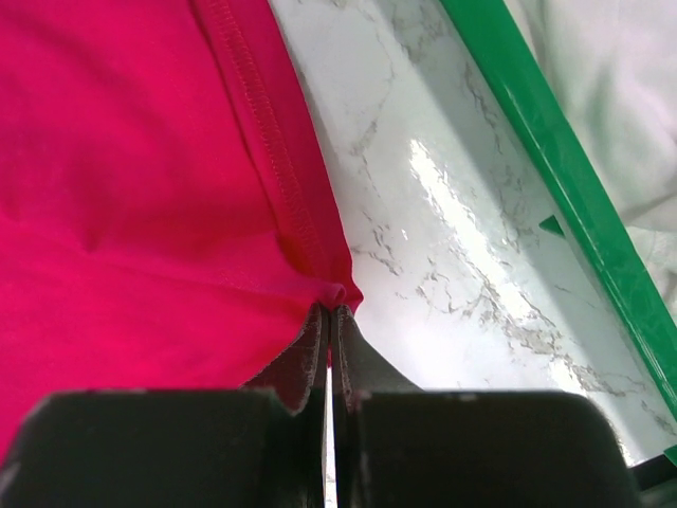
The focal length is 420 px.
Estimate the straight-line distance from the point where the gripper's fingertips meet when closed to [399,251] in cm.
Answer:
4.7

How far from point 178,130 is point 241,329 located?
89mm

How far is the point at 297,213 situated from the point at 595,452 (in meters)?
0.145

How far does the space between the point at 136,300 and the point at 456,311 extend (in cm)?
14.6

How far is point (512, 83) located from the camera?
0.329ft

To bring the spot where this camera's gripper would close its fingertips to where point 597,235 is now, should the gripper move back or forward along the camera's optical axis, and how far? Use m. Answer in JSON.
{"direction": "back", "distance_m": 0.041}

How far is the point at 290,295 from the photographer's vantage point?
0.175 meters

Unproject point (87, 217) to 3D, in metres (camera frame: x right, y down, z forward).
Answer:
(-0.108, -0.016, 0.178)

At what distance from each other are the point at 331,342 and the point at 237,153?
0.316 ft

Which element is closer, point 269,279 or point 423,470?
point 423,470

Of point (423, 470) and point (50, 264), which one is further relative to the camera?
point (50, 264)

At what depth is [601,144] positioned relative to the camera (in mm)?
140

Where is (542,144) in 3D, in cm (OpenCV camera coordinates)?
(5.2, -2.8, 10.3)

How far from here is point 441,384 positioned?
0.642 ft

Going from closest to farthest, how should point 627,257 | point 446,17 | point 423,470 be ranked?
1. point 423,470
2. point 627,257
3. point 446,17

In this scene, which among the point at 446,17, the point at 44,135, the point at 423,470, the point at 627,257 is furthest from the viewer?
the point at 44,135

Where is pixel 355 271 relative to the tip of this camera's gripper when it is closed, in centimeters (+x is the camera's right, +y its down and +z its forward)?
(1.0, -1.3, 3.4)

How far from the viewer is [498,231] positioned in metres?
0.172

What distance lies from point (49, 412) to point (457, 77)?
0.535 feet

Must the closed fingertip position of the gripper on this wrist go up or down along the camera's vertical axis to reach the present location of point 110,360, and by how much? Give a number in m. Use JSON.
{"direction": "down", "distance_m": 0.032}

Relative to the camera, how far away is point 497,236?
6.82 inches

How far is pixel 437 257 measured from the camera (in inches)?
7.00

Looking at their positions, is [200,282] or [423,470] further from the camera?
[200,282]

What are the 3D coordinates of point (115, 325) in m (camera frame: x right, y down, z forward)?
(-0.106, 0.034, 0.197)

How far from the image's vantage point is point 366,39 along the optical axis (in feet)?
0.511

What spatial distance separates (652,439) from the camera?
0.640 feet

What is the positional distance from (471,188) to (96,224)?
16.0 cm
